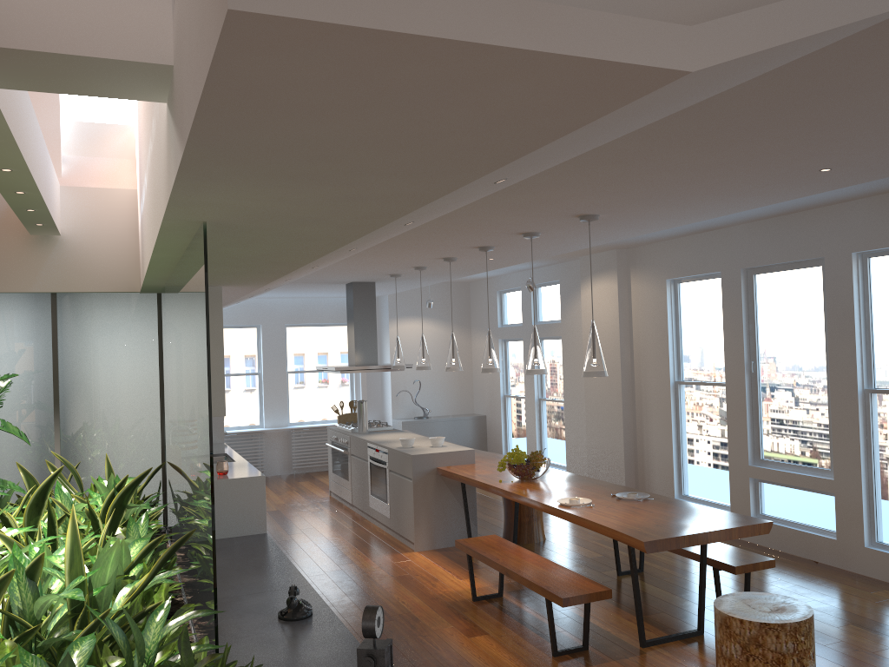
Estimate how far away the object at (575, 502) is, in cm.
500.7
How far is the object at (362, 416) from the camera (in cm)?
845.9
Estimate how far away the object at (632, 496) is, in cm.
512.8
